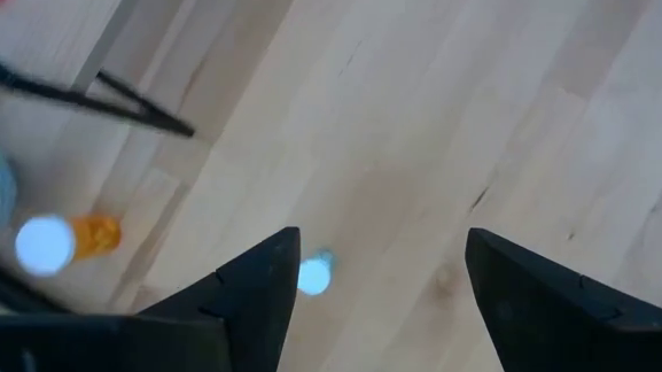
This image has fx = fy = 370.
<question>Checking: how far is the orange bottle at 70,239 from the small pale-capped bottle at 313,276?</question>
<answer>Approximately 19.9 centimetres</answer>
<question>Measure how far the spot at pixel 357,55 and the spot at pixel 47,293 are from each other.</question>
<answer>Approximately 38.1 centimetres</answer>
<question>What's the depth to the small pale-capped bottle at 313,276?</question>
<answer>Approximately 28.5 centimetres</answer>
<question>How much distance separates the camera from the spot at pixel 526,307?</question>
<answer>Approximately 7.4 centimetres</answer>
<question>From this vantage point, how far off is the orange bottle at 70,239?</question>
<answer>Approximately 30.5 centimetres</answer>
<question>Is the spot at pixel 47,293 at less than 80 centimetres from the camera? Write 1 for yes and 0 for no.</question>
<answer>1</answer>
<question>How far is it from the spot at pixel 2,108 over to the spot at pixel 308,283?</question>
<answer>Approximately 35.4 centimetres</answer>
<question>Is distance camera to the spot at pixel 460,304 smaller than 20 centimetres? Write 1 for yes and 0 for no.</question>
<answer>0</answer>
